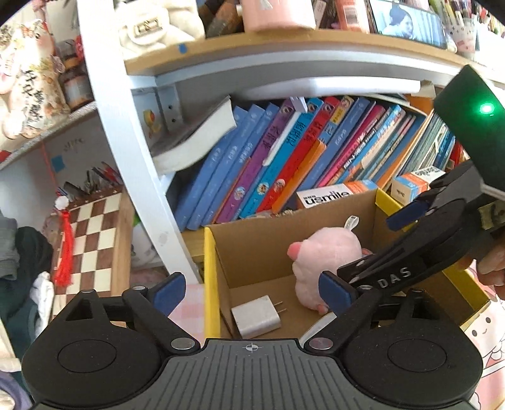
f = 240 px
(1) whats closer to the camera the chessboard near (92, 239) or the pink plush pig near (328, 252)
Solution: The pink plush pig
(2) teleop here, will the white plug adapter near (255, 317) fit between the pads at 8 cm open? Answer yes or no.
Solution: Yes
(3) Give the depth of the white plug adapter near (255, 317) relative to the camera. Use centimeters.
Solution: ~26.3 cm
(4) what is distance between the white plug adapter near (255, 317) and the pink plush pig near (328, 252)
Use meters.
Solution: ~0.116 m
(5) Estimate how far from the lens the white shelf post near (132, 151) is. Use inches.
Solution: ~9.3 in
